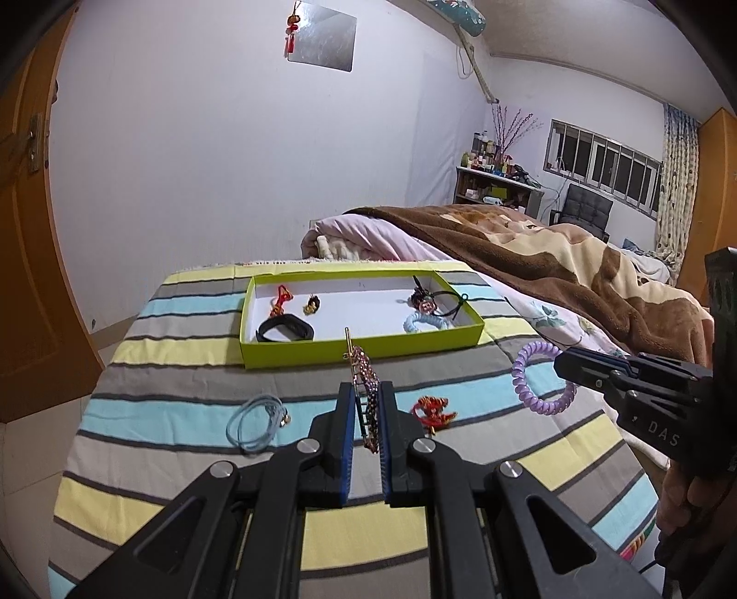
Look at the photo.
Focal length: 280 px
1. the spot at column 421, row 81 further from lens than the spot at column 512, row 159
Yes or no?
no
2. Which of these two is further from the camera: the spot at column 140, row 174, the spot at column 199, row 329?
the spot at column 140, row 174
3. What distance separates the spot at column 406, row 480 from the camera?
approximately 6.7 cm
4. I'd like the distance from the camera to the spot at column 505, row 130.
approximately 202.8 cm
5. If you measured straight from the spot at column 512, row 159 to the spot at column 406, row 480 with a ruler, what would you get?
approximately 290.5 cm
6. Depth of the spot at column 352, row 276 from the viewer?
approximately 41.4 cm
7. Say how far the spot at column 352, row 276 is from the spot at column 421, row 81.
approximately 192.2 cm
